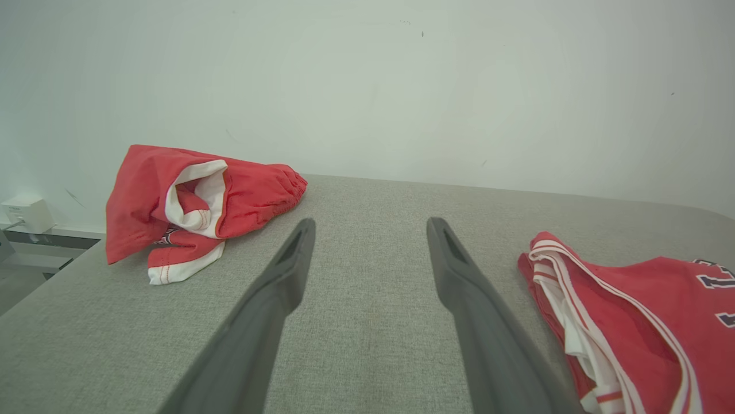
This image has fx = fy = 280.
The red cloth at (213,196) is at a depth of 11.7 inches.
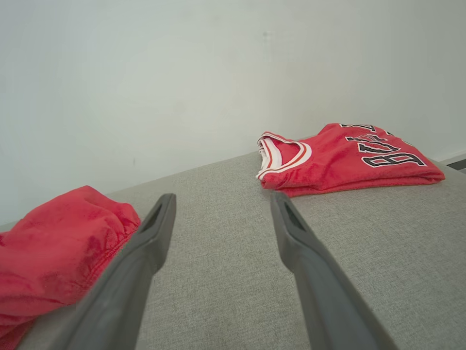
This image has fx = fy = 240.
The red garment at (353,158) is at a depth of 11.8 inches.
